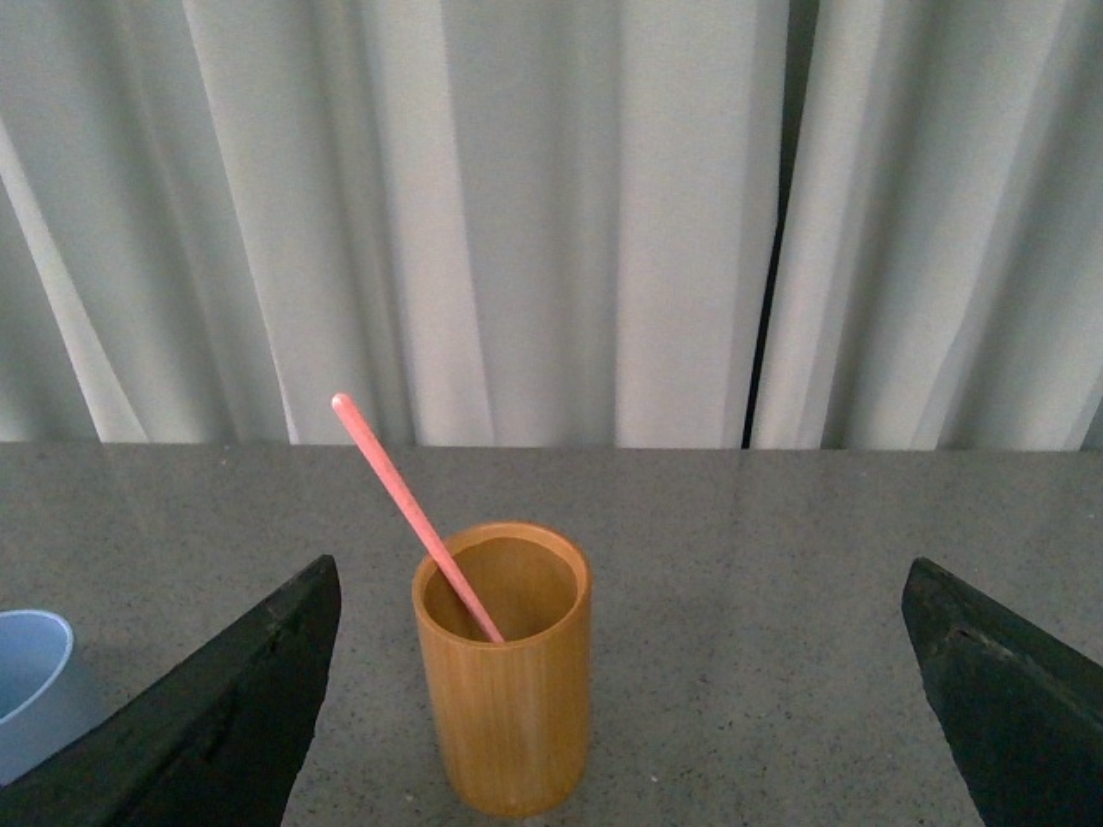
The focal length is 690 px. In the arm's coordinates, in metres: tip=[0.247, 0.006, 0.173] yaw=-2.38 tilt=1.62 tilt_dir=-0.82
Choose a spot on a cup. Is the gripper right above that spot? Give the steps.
Cup: at (510, 702)
Where the gripper would land: below the image
Error right in the image ≈ -0.031 m
Error up in the image ≈ 0.127 m
Image right, in the arm's axes = (cos(yaw), sin(yaw)) = (cos(-2.38), sin(-2.38)) = (-0.724, -0.690)
Image up, in the arm's axes = (-sin(yaw), cos(yaw)) = (0.690, -0.724)
Move = error right × image right + error up × image up = -0.031 × (-0.724, -0.690) + 0.127 × (0.690, -0.724) = (0.110, -0.071) m
Goal = tip + move = (0.247, 0.006) + (0.110, -0.071) = (0.357, -0.065) m
Distance to move = √(0.110² + (-0.071)²) = 0.131 m
Lined up (within 0.02 m)? 0.131 ≥ 0.02, so no
